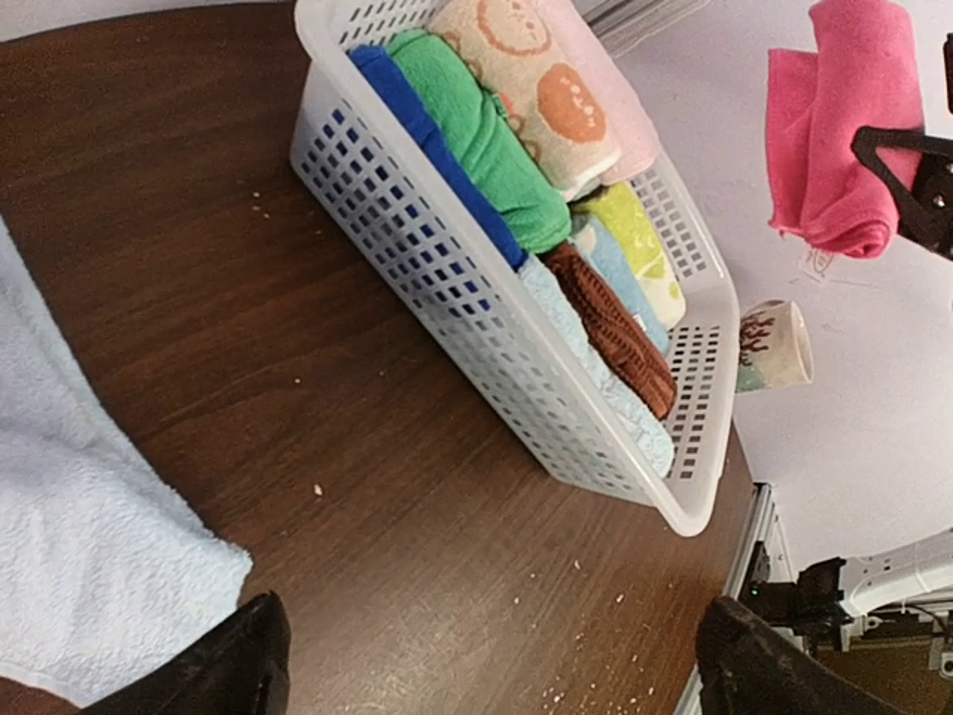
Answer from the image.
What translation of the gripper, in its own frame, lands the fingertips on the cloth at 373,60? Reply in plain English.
It needs 5.9 centimetres left, 13.9 centimetres up and 18.6 centimetres forward.
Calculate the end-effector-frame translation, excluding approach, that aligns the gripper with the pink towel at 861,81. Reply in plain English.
Adjust 19.3 centimetres right and 15.1 centimetres up.
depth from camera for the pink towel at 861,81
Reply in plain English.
That's 18.3 centimetres.
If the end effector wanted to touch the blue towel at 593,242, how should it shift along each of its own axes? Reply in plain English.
The TCP reaches the blue towel at 593,242 after a tool-frame translation of 6.8 centimetres right, 3.1 centimetres up and 28.0 centimetres forward.
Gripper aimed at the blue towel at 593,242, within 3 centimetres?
no
